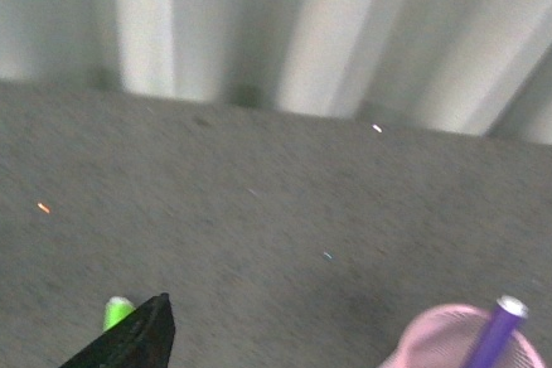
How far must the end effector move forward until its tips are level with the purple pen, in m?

0.119

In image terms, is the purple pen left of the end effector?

No.

